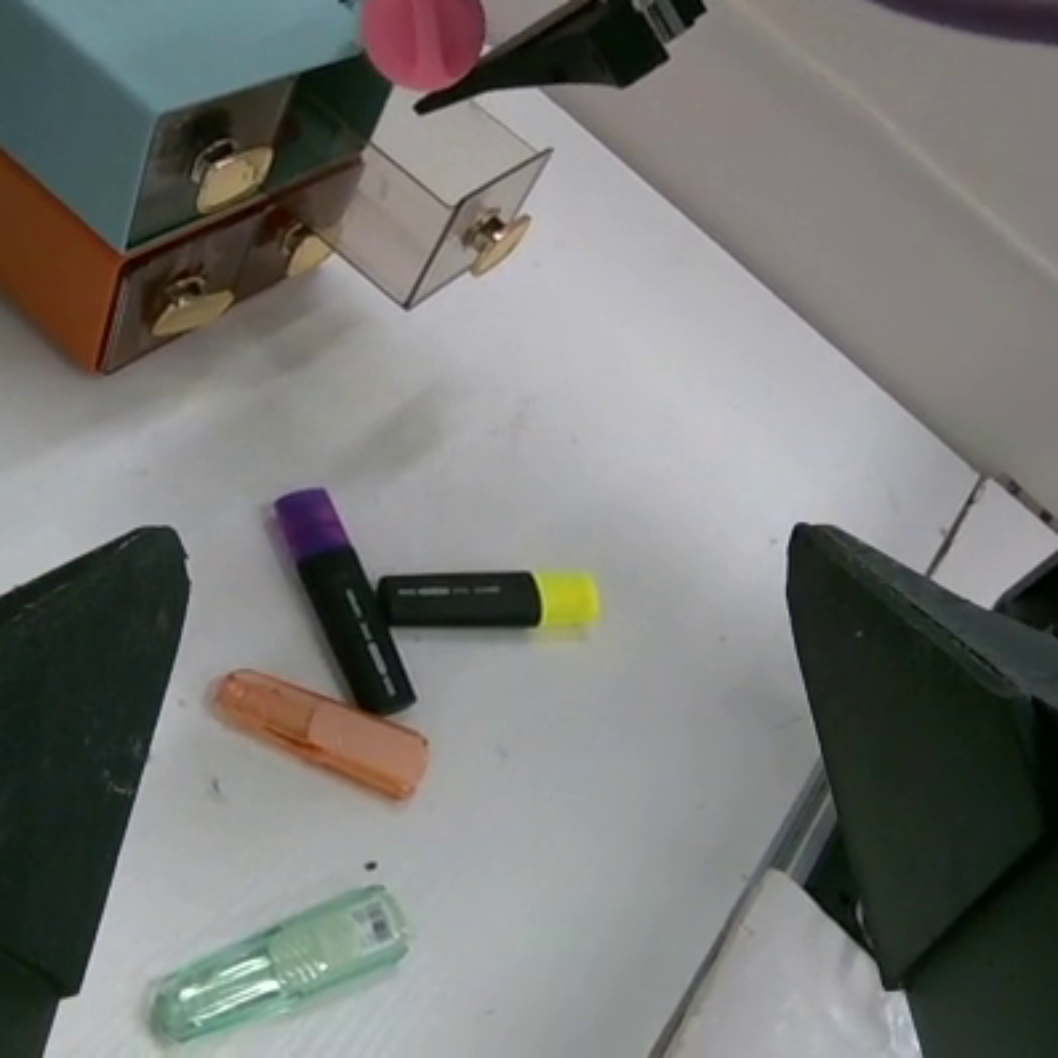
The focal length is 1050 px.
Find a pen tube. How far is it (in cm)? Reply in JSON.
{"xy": [331, 571], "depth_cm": 44.1}
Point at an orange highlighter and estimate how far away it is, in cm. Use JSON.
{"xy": [366, 750], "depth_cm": 39.9}
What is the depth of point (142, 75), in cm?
37.7
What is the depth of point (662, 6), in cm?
29.6
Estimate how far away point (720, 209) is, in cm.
78.8
